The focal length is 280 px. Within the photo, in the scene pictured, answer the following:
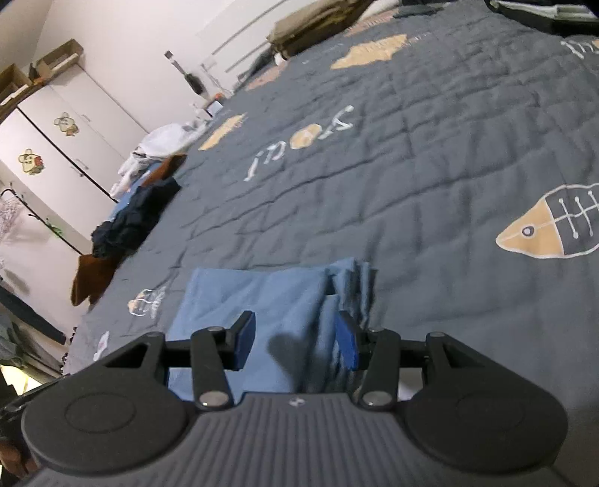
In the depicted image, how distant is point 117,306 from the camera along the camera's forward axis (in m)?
0.500

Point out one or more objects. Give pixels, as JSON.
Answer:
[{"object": "white wardrobe", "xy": [64, 127]}]

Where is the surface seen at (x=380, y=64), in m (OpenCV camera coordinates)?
(0.163, -0.367, 0.439)

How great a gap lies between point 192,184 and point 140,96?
1998mm

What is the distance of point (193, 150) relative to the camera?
3.101 ft

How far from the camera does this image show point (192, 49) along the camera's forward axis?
1457 mm

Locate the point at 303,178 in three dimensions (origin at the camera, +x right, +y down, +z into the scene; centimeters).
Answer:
(0.7, -9.1, 33.8)

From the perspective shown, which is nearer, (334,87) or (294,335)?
(294,335)

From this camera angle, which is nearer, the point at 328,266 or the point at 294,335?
the point at 294,335

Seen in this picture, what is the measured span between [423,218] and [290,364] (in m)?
0.142

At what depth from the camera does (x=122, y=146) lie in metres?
1.940

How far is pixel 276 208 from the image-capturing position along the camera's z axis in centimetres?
33.4

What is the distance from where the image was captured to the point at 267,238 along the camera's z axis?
12.20 inches

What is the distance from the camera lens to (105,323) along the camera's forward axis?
19.79 inches

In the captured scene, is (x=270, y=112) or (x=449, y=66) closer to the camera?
(x=449, y=66)

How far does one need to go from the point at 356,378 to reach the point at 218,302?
0.126m

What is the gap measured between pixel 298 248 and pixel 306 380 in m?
0.142

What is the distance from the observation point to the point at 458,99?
24.3cm
